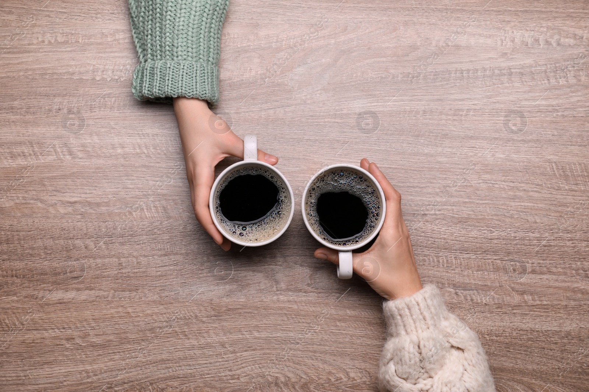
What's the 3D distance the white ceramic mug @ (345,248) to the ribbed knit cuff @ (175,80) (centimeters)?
25.7
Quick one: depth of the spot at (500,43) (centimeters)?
51.0
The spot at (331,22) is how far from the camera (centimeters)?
50.6
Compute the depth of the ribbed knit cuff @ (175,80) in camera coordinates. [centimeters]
46.6
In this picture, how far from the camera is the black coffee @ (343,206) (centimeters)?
45.0
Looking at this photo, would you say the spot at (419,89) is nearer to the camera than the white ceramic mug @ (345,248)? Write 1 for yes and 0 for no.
0
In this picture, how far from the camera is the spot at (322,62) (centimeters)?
50.2
